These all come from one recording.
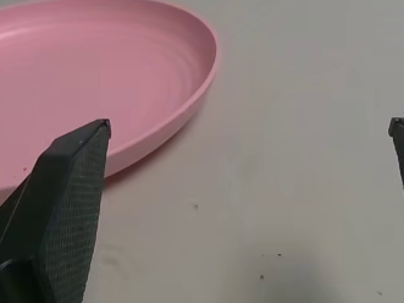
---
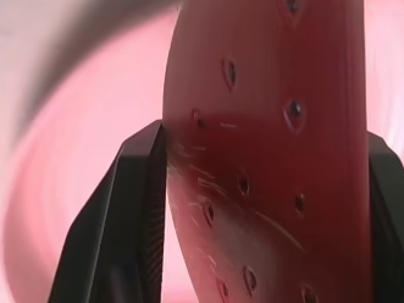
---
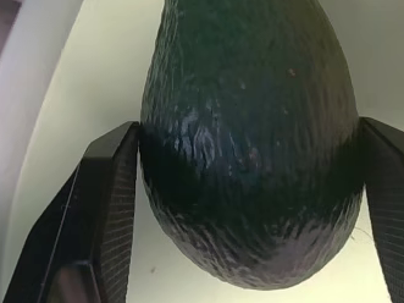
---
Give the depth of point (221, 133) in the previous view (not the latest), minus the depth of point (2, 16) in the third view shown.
-228 millimetres
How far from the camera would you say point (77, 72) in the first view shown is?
about 285 millimetres
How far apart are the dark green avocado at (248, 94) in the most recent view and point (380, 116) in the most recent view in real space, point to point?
about 76 millimetres
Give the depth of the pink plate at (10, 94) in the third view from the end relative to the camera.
about 273 millimetres
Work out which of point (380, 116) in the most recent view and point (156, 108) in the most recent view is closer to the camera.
point (156, 108) in the most recent view
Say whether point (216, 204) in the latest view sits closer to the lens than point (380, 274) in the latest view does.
yes
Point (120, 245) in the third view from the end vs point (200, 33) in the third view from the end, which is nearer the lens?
point (120, 245) in the third view from the end
